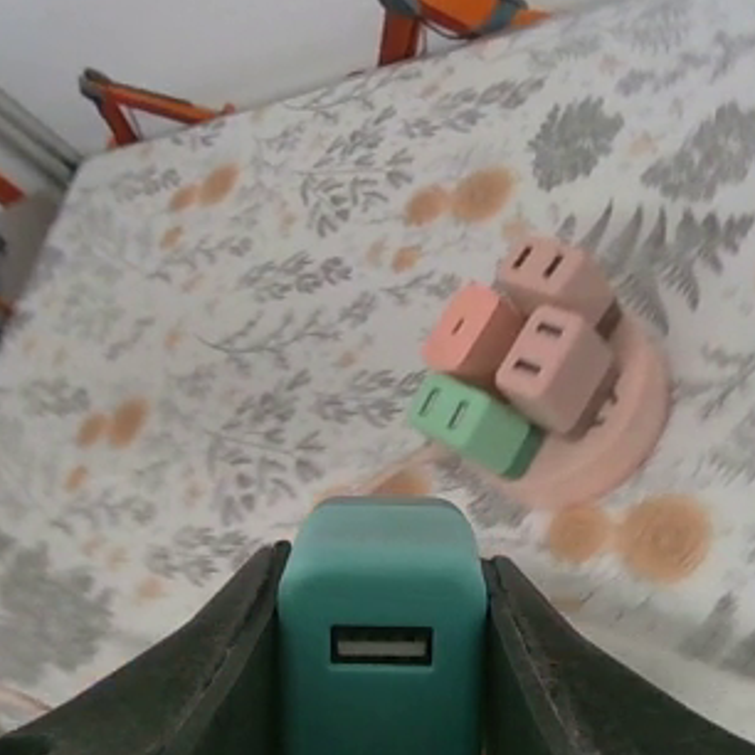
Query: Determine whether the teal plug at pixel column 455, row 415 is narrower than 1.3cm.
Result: No
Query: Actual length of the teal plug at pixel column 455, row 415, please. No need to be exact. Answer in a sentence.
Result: Based on the photo, the length of the teal plug at pixel column 455, row 415 is estimated at 6cm.
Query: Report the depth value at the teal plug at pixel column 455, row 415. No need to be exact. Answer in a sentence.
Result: The image puts the teal plug at pixel column 455, row 415 at a depth of 41cm.
